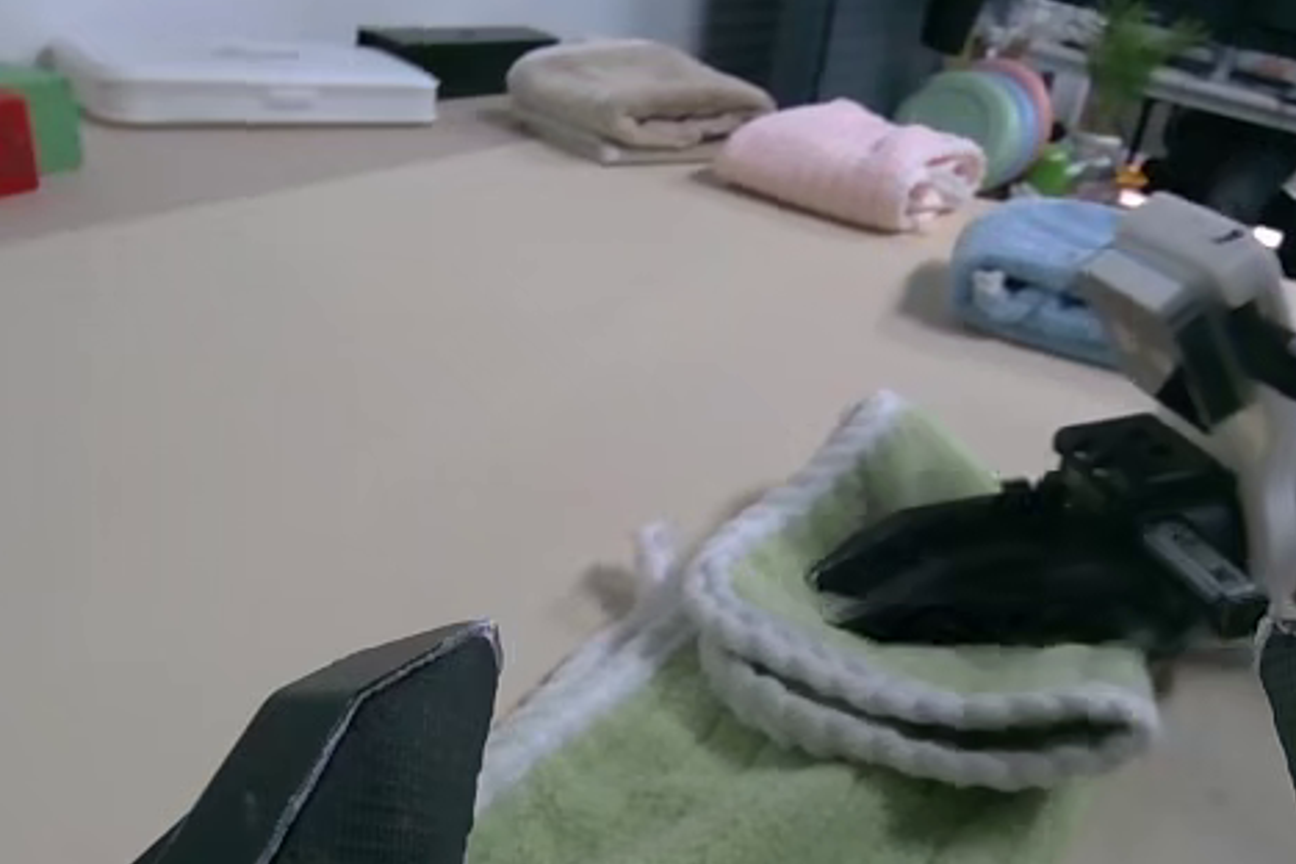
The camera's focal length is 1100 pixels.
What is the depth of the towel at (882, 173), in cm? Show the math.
Actual size ≈ 15.7 cm
Endpoints: (742, 127), (968, 201)
Size in pixels = √((968 − 742)² + (201 − 127)²) = 238 px
Depth = focal length × actual size / size in pixels = 1100 × 15.7 / 238 = 72.6 cm
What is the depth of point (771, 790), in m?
0.23
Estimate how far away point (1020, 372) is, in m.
0.50
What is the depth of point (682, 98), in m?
0.72
